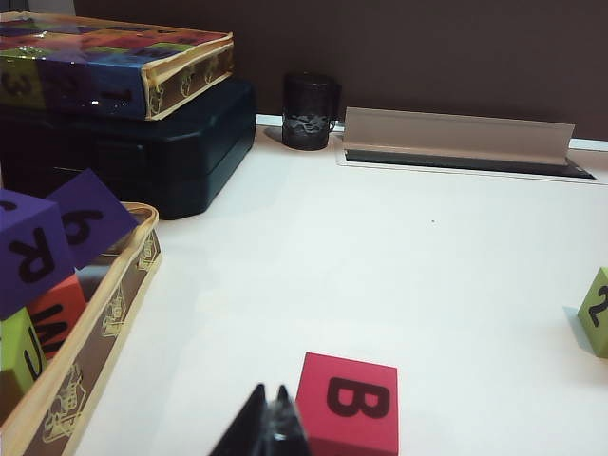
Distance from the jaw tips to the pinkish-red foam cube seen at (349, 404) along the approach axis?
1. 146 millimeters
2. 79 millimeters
2
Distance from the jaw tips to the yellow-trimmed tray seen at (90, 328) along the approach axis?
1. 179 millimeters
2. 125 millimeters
2
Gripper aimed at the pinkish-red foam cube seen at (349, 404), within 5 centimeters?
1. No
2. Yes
1
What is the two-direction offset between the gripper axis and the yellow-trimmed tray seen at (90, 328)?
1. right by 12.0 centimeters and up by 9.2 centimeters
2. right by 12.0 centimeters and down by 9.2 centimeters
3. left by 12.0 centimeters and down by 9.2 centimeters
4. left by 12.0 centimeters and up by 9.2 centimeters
3
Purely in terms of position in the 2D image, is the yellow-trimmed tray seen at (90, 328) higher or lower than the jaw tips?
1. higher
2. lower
1
